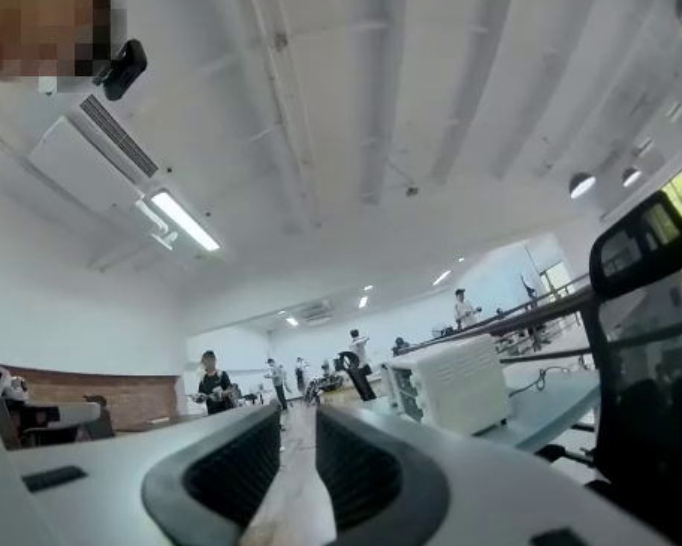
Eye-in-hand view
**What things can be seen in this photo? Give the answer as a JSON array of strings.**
["gripper jaws", "white box-shaped appliance", "table", "black office chair", "people", "ceiling lights", "air conditioning unit", "brick wall section", "railing", "cable"]

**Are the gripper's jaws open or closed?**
Partly open

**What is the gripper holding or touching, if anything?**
The gripper isn't holding anything between its jaws.

**Guess how far pixel <204, 108> is from the lens. Use a full sentence.**
In camera coordinates, pixel <204, 108> has a depth of 1.66m.

**Checking: how far is pixel <183, 295> from the toaster oven at <462, 382>? Tell me briefly.**
Straight-line distance, pixel <183, 295> to the toaster oven at <462, 382>: 4.44m.

**What's the length of the vector from pixel <361, 241> to pixel <204, 108>? Use a full sentence.**
Measured point to point, pixel <361, 241> and pixel <204, 108> are 2.95m apart.

**Determine the additional camera distance of pixel <183, 295> over the toaster oven at <462, 382>. Use a full sentence.**
The offset in depth of pixel <183, 295> relative to the toaster oven at <462, 382> is 2.99m.

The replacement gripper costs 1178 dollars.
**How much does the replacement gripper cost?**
The replacement gripper costs 1178 dollars.

